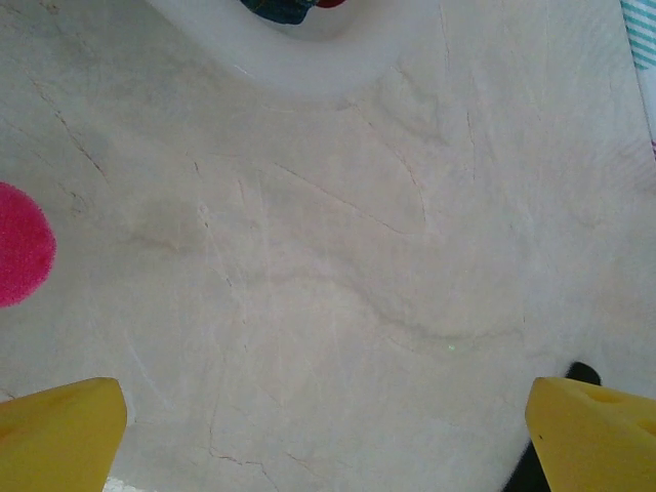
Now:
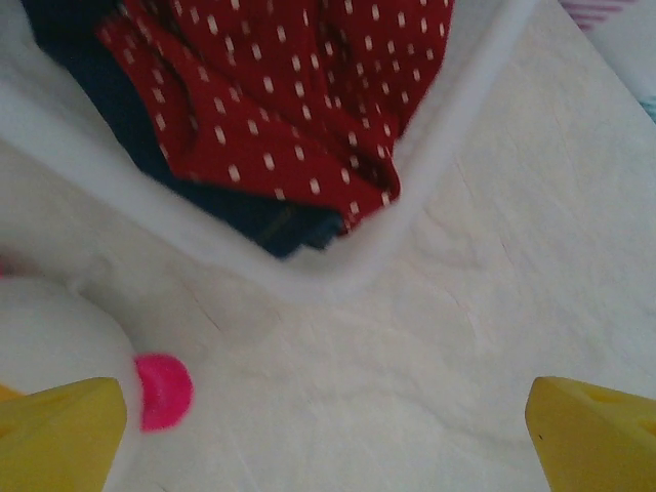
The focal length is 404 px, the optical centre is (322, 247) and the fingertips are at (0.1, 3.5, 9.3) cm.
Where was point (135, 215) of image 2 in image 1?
out of view
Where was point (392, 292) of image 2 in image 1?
[343, 155]
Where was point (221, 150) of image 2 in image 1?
out of view
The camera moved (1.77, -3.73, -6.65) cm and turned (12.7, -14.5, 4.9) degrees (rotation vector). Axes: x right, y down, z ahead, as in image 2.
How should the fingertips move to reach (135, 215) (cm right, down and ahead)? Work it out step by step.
Match in image 1: out of view, so can't triangulate
Estimated depth ~ 14.9 cm
Right of the camera = (x - centre x) * depth / focal length = (135 - 322) * 14.9 / 404 = -6.9 cm
Down from the camera = (y - centre y) * depth / focal length = (215 - 247) * 14.9 / 404 = -1.2 cm
Offset = (right, down, depth) - fingertips = (-6.9, -1.2, 14.9) - (0.1, 3.5, 9.3) = (-7.0, -4.7, 5.6) cm
Between the fingers? no
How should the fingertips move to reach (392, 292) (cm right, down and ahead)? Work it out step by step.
Match in image 1: (343, 155)
Lens distortion: small
Without the rotation = (343, 155) rotated by (-12.7, 14.5, -4.9) degrees = (443, 239)
Parallax in y = 239 - 292 = -53 px
Pixels from centre = 239 - 247 = -8 px
Depth = (focal length * move down - pixels from centre * move ahead) / parallax = (404 * (-3.73) - (-8) * (-6.65)) / (-53) = (-1506.92 - 53.2) / (-53) = -1560.12 / (-53) = 29.4 cm
Right of the camera = (x - centre x) * depth / focal length = (392 - 322) * 29.4 / 404 = 5.1 cm
Down from the camera = (y - centre y) * depth / focal length = (292 - 247) * 29.4 / 404 = 3.3 cm
Offset = (right, down, depth) - fingertips = (5.1, 3.3, 29.4) - (0.1, 3.5, 9.3) = (5.0, -0.2, 20.1) cm
Between the fingers? no
